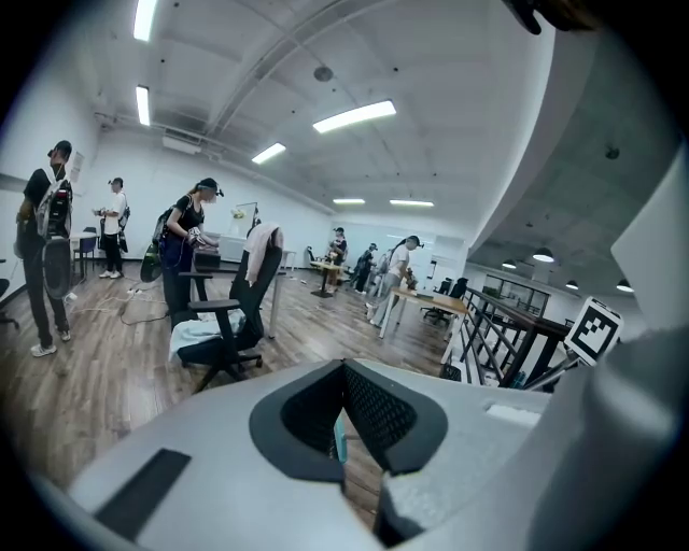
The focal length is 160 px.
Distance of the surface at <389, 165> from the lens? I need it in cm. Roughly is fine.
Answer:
389 centimeters
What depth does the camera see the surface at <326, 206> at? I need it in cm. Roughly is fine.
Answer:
625 centimeters
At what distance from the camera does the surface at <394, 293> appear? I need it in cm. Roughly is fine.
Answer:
213 centimeters
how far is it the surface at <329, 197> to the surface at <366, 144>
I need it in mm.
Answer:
3149 millimeters
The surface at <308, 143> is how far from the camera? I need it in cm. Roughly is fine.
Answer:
359 centimeters
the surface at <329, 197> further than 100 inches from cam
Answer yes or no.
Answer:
yes
